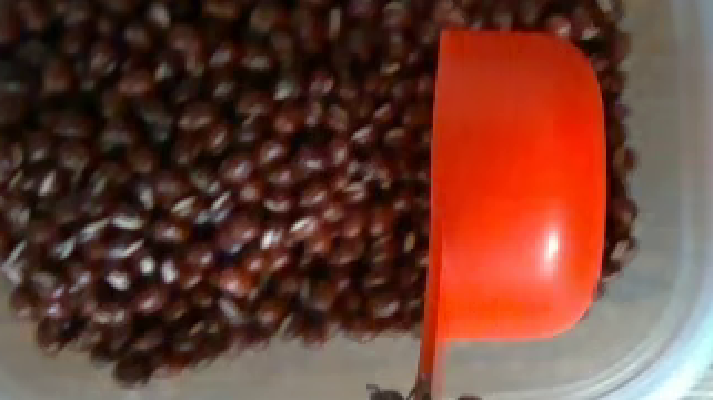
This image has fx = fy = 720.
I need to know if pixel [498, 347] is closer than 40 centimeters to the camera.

Yes.

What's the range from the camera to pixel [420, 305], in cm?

I'd say 16.7 centimeters.

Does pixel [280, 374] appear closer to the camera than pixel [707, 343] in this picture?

No.

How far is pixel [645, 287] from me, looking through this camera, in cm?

Around 19.4 centimeters.

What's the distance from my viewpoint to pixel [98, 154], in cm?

Pixel [98, 154] sits about 15.6 centimeters away.

